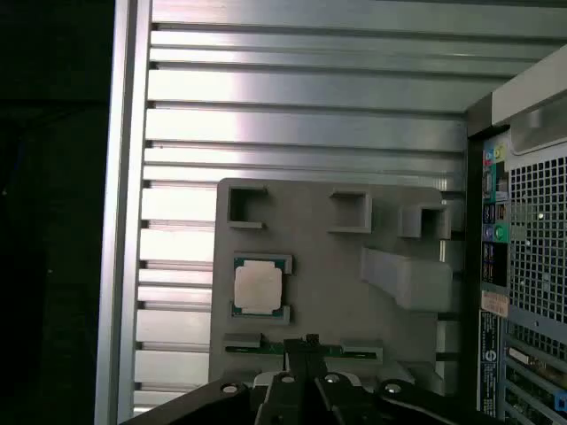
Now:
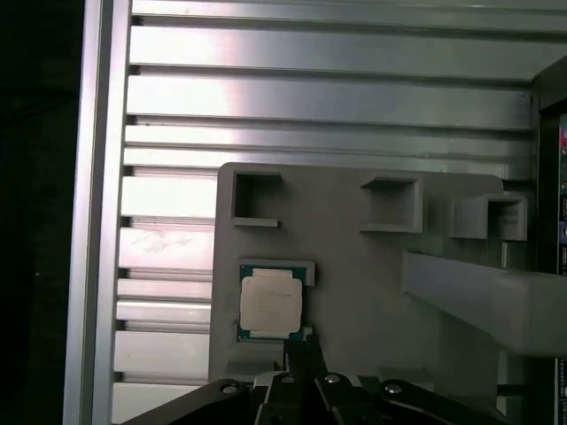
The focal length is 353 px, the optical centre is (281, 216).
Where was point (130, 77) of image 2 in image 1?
[148, 110]
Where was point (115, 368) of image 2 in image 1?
[137, 339]
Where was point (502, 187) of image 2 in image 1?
[441, 196]
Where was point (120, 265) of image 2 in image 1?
[140, 258]
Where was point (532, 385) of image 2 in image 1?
[463, 352]
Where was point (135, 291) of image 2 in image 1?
[151, 279]
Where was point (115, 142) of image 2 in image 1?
[136, 161]
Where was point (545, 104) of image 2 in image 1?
[471, 133]
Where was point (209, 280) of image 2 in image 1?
[210, 269]
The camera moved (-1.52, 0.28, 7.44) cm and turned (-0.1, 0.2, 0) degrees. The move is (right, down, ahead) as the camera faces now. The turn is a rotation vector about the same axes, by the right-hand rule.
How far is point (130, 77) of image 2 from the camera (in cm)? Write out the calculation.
Match in image 1: (148, 110)
Lens distortion: small
Corrected for the turn = (148, 110) rotated by (0.1, -0.2, 0) degrees = (147, 109)
Shift in y = 109 - 77 = 32 px
Pixels from centre = 109 - 216 = -107 px
Depth = (focal length · move down - pixels from centre · move ahead) / shift = (353 · 0.28 - (-107) · 7.44) / 32 = (98.84 - (-796.08)) / 32 = 894.92 / 32 = 28.0 cm
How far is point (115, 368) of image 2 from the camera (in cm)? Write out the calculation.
Match in image 1: (137, 339)
Lens distortion: small
Corrected for the turn = (137, 339) rotated by (0.1, -0.2, 0) degrees = (136, 338)
Shift in y = 338 - 368 = -30 px
Pixels from centre = 338 - 216 = 122 px
Depth = (focal length · move down - pixels from centre · move ahead) / shift = (353 · 0.28 - 122 · 7.44) / (-30) = (98.84 - 907.68) / (-30) = -808.84 / (-30) = 27.0 cm
